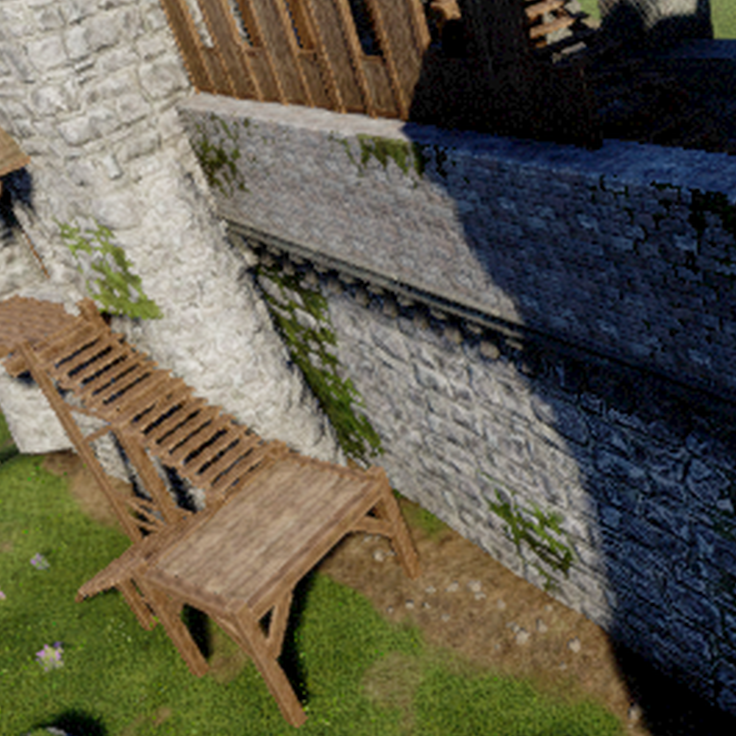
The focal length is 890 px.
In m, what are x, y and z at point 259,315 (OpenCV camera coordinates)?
(-2.34, -1.22, 21.51)

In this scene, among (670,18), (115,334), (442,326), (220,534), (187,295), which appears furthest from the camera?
(115,334)

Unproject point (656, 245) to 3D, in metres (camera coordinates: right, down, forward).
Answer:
(3.31, -1.39, 9.72)

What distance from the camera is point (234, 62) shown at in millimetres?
17938

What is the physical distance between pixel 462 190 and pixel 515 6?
2632 mm

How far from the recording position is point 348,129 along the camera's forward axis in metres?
14.5

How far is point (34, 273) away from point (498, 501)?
14.1 m

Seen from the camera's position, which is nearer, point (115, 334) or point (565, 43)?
point (565, 43)

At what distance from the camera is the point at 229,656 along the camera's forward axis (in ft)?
65.3

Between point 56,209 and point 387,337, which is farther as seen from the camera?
point 56,209

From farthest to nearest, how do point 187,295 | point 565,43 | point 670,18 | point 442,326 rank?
point 187,295
point 442,326
point 670,18
point 565,43

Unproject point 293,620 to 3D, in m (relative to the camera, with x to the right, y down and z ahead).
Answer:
(-1.50, 5.59, 20.12)

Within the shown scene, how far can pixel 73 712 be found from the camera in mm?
20388

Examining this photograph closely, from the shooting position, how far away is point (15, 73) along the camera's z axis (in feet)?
61.0

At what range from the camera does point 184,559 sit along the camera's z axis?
18.3 meters

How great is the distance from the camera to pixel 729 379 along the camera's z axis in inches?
385

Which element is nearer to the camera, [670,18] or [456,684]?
[670,18]

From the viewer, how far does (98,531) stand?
25.6m

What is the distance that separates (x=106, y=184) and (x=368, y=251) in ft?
20.9

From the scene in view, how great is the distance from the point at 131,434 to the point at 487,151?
37.4ft

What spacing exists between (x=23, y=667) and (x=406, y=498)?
9548 mm

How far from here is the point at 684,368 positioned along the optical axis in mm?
10333

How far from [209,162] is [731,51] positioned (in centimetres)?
1137
